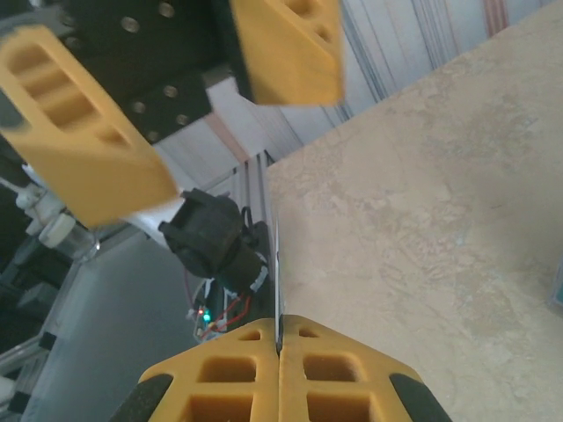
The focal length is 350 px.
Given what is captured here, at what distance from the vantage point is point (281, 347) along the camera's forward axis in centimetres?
7.4

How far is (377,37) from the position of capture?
60.2 cm

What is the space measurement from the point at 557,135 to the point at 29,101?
1.542ft

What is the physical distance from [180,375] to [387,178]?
450 millimetres

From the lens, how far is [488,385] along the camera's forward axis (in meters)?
0.266

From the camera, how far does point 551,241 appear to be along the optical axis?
309 mm

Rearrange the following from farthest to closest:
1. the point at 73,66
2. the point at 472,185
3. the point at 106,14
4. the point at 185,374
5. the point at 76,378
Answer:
the point at 76,378 > the point at 472,185 > the point at 106,14 > the point at 73,66 > the point at 185,374

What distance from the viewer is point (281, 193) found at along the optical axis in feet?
1.924

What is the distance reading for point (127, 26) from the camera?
13.3 centimetres

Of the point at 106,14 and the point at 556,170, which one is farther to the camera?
the point at 556,170

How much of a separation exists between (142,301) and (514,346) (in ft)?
1.778

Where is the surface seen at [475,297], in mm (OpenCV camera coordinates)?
(178, 81, 313)

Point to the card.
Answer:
(278, 285)

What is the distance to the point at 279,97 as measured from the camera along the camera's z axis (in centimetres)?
14.5

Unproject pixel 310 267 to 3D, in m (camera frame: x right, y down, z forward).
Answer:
(0.039, 0.076, 0.446)

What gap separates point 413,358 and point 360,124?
0.400 metres

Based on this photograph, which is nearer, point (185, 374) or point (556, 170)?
point (185, 374)

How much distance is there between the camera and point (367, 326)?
351 mm
